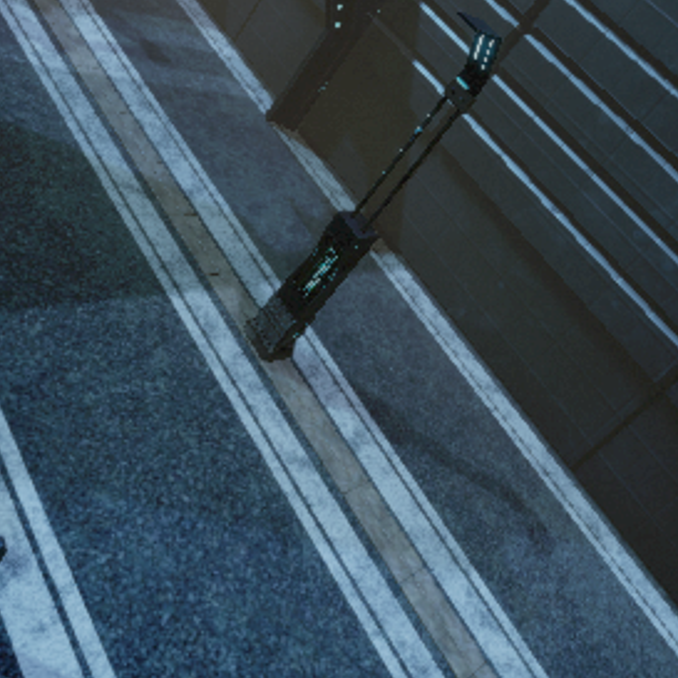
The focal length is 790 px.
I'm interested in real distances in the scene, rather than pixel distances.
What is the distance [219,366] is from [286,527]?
7.60 feet

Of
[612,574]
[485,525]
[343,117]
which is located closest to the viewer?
[485,525]

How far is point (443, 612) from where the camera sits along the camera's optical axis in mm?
10556

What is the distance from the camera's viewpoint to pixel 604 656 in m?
11.8

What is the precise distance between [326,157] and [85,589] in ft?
35.9

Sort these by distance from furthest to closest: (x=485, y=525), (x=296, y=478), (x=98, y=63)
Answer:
(x=98, y=63), (x=485, y=525), (x=296, y=478)

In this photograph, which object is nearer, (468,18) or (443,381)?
(468,18)

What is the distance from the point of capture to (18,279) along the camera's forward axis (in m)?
10.0

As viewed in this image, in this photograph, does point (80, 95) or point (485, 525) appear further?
point (80, 95)

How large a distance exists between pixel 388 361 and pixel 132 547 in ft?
18.7

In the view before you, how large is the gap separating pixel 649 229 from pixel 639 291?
1.06 meters

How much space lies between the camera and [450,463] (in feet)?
41.2

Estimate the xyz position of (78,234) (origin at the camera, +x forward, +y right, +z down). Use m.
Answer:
(11.11, -3.57, -1.52)

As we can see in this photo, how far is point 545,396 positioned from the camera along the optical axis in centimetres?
1435

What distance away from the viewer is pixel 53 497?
28.2 feet

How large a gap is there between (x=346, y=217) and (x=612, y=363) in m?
5.82

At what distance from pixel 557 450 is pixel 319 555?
19.9ft

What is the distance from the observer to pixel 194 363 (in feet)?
35.5

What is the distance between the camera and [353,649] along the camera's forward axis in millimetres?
9515

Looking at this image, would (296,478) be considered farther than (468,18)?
Yes

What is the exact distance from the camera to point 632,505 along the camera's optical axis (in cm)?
1365

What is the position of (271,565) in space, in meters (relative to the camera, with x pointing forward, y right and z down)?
(9.58, -0.71, 2.36)

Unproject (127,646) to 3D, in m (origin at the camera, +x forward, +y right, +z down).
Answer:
(8.13, -1.89, 2.67)
